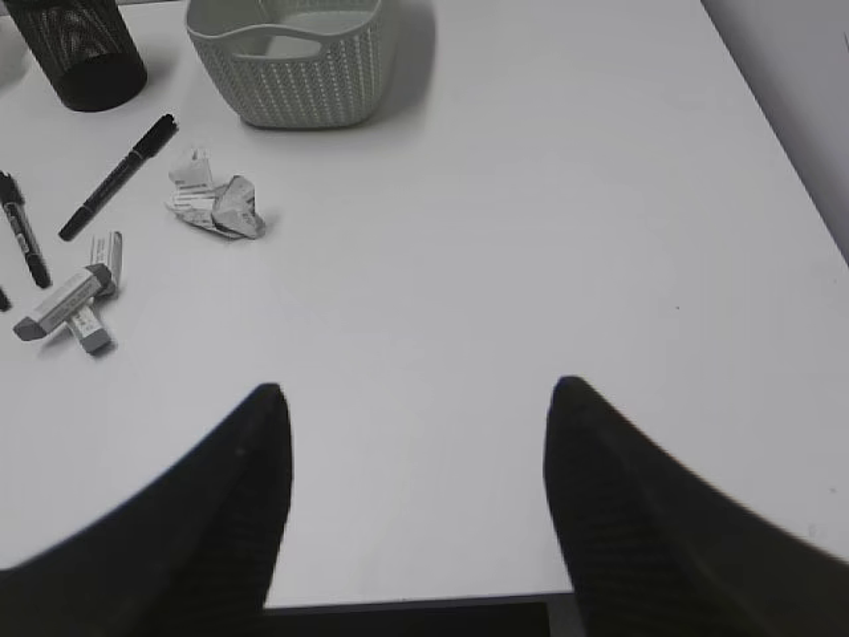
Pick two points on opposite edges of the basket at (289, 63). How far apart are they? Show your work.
True size ≈ 14.2 cm
Edges: (203, 64), (391, 64)
Apparent size = 391 - 203 = 188 px
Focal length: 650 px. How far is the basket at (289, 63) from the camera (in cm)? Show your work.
Depth = focal length × true size / apparent size = 650 × 14.2 / 188 = 49.1 cm
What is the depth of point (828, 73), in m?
0.468
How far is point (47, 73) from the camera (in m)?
0.551
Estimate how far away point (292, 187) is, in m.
0.496
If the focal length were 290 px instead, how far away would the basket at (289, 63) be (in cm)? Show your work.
Depth = focal length × true size / apparent size = 290 × 14.2 / 188 = 21.9 cm
